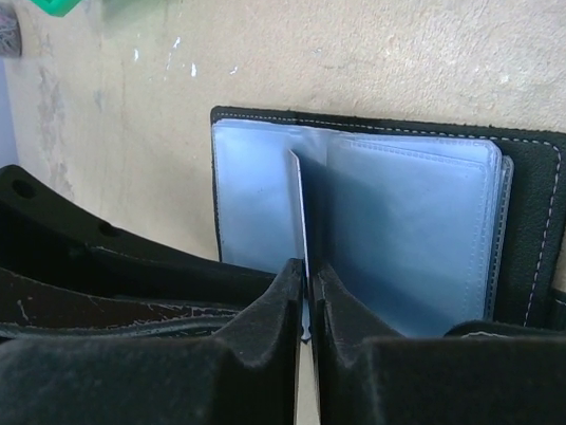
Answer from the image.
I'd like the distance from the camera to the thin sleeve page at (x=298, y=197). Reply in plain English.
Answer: Measured from the camera, the thin sleeve page at (x=298, y=197) is 0.164 meters away.
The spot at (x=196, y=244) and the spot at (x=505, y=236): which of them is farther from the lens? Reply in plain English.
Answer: Comparing how far the spot at (x=196, y=244) and the spot at (x=505, y=236) are from the camera, the farther is the spot at (x=196, y=244).
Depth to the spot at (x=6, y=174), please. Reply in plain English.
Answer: From where the picture was taken, the spot at (x=6, y=174) is about 0.151 meters away.
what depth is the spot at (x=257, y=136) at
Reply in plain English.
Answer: Looking through the camera, the spot at (x=257, y=136) is about 0.178 meters away.
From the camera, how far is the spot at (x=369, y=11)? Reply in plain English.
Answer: Seen from the camera, the spot at (x=369, y=11) lies at a depth of 0.137 meters.
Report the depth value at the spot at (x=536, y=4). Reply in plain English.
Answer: The z-distance from the camera to the spot at (x=536, y=4) is 0.100 meters.
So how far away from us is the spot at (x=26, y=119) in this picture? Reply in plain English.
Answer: The camera is separated from the spot at (x=26, y=119) by 0.538 meters.
